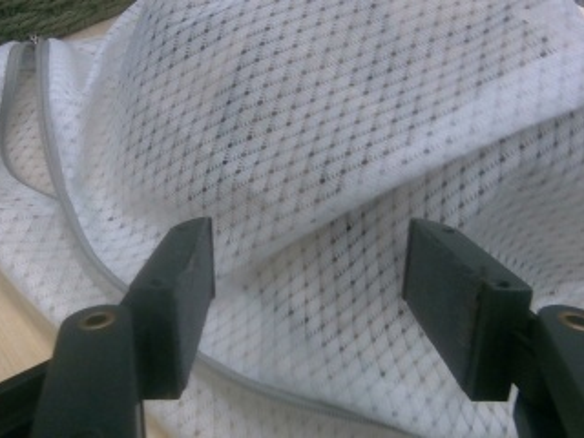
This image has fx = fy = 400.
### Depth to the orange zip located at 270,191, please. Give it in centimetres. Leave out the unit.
not in frame

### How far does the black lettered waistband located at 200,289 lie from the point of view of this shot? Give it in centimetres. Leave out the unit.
not visible

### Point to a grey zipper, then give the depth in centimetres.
59,207, 17.6cm

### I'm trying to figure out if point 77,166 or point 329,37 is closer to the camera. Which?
point 329,37

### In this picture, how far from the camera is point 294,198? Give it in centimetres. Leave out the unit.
12.6

